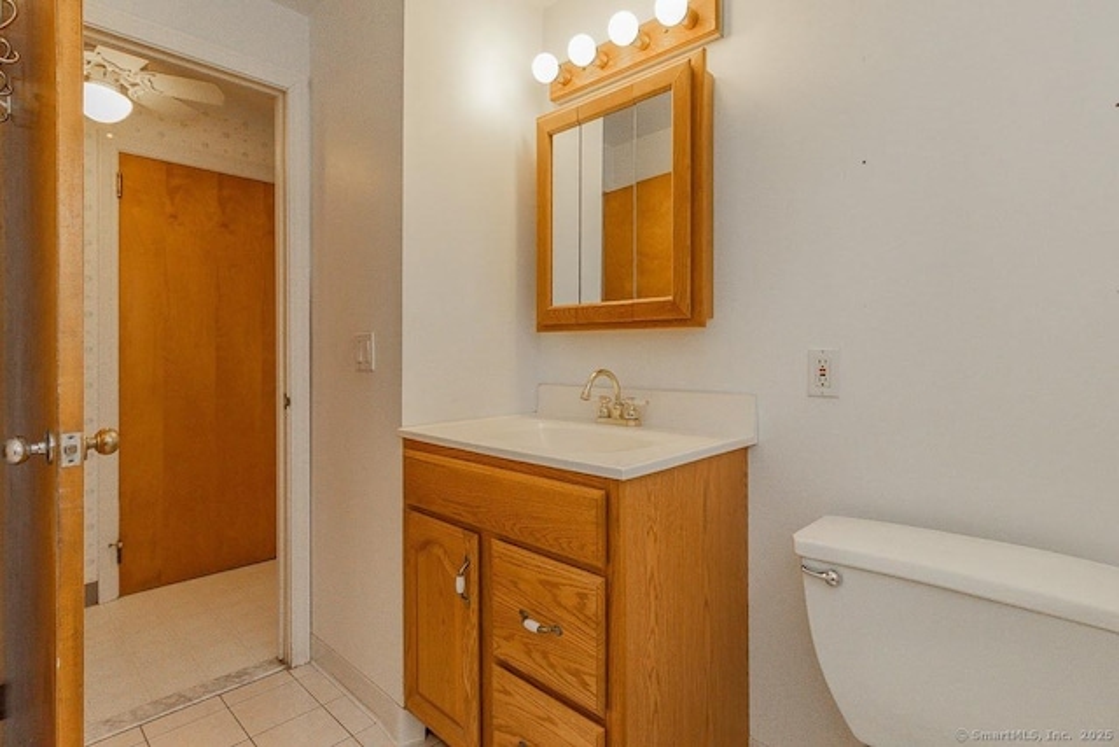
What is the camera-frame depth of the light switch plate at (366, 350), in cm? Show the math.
Edges: (365, 332), (365, 372)
Real span across the line of sight ≈ 12.1 cm
Apparent span = 372 − 332 = 40 px
Focal length ≈ 570 px
Depth = focal length × real span / apparent span = 570 × 12.1 / 40 = 172.4 cm
